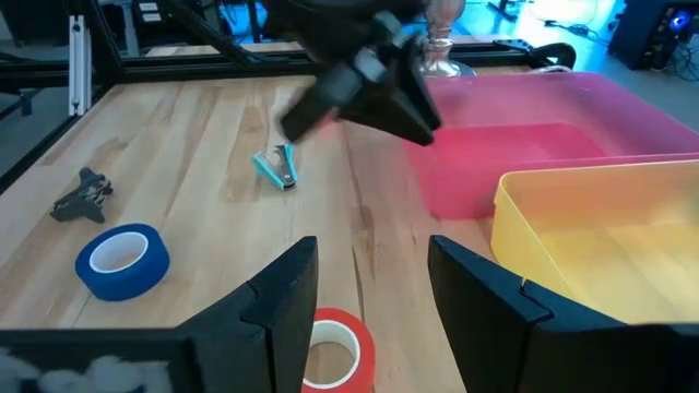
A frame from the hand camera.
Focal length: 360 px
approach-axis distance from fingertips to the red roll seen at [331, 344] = 97 mm
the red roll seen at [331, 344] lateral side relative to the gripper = left
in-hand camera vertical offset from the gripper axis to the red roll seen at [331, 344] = 126 mm down
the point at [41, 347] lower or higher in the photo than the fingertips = lower
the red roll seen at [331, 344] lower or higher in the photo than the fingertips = lower
